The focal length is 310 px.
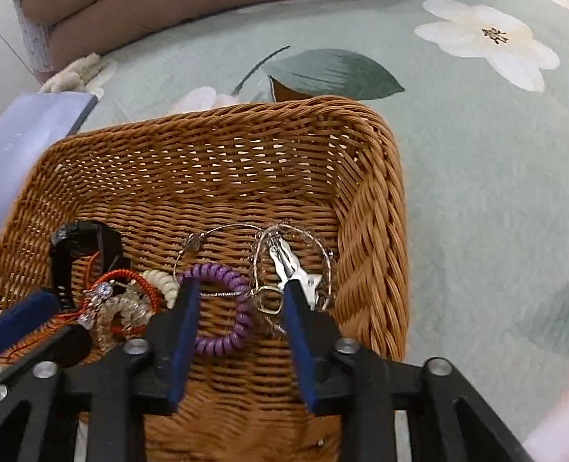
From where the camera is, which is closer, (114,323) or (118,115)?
(114,323)

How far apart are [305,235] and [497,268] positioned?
0.407ft

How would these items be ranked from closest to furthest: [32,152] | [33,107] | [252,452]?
[252,452], [32,152], [33,107]

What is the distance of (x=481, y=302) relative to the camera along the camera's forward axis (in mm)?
153

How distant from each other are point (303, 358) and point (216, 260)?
114mm

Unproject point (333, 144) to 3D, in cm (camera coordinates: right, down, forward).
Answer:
(2.8, -4.7, 16.7)

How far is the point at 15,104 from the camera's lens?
0.322m

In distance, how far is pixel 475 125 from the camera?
0.205 metres

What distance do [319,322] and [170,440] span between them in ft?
0.263

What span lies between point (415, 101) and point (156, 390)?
0.260 metres

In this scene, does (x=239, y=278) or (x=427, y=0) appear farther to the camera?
(x=427, y=0)

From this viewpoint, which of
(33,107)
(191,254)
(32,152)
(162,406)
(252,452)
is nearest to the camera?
(162,406)

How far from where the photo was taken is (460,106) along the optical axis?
0.216m

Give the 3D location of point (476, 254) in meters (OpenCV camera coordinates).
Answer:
(0.119, 0.016, 0.166)

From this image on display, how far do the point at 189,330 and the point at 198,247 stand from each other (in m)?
0.108

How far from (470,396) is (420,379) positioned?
1.6 centimetres

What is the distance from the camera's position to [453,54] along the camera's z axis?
0.246 m

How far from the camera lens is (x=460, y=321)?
153 mm

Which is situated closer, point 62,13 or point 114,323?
point 114,323

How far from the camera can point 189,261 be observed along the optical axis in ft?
0.614

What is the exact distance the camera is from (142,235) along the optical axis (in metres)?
0.206

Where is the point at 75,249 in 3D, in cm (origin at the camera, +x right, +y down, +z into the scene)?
(-13.8, 1.5, 17.4)

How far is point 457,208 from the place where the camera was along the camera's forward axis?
0.596ft
